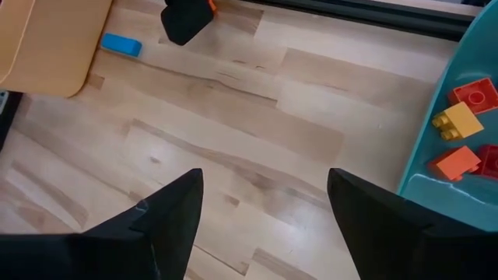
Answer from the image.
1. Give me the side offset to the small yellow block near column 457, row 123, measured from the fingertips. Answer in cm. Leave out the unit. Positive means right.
19.4
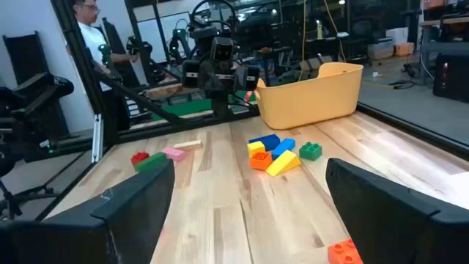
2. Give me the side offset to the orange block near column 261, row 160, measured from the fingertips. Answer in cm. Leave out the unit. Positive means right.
4.2
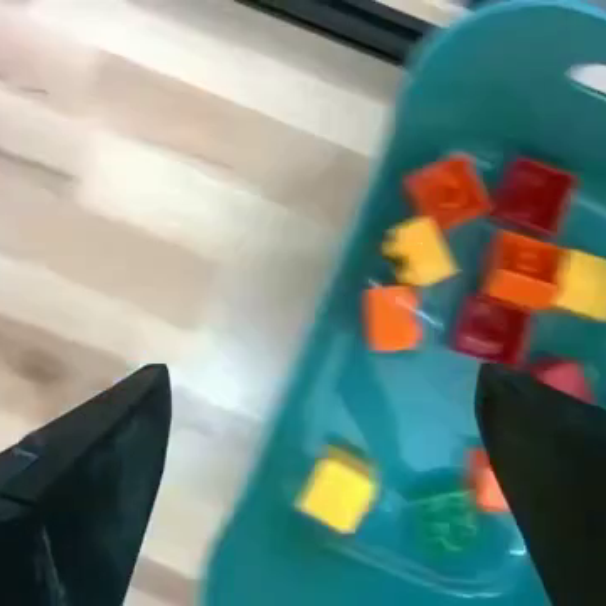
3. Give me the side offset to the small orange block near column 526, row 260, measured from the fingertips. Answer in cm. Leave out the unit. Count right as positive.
11.1
